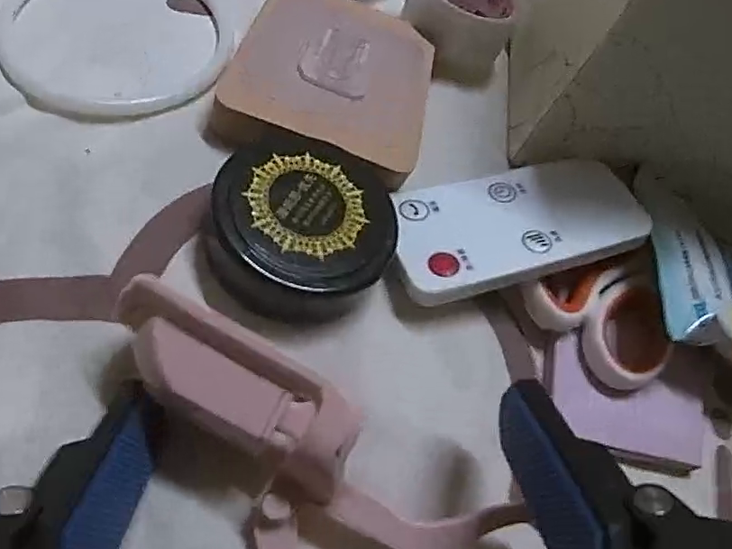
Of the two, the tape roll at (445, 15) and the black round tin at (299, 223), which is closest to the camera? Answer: The black round tin
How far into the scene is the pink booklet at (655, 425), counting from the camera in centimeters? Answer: 14.3 cm
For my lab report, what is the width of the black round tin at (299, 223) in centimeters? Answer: 4.7 cm
